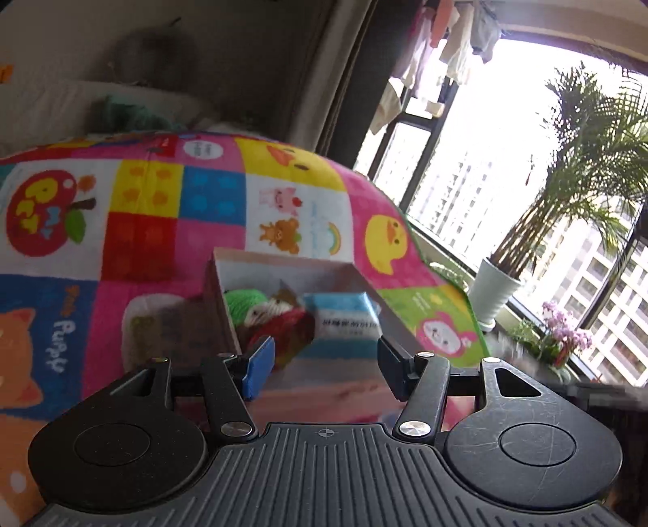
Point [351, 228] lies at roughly 54 cm from the camera.
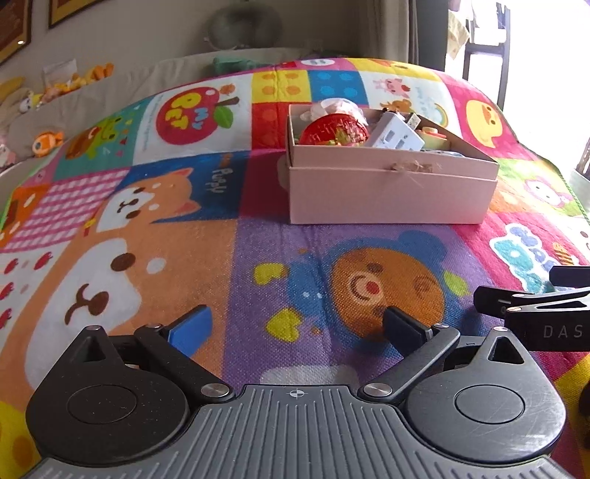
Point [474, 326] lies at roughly 15 cm from the camera.
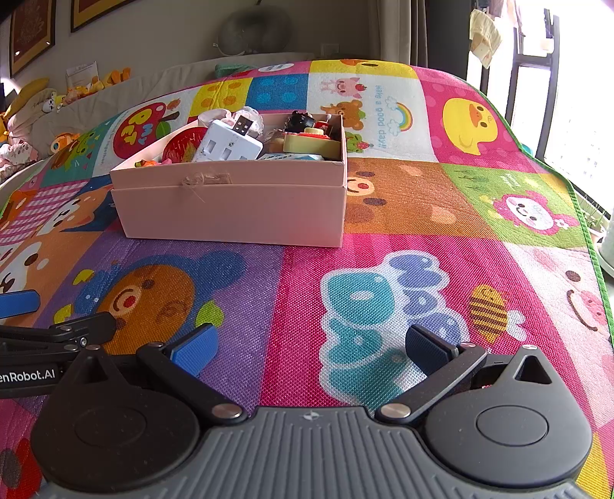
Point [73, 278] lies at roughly 19 cm from the camera.
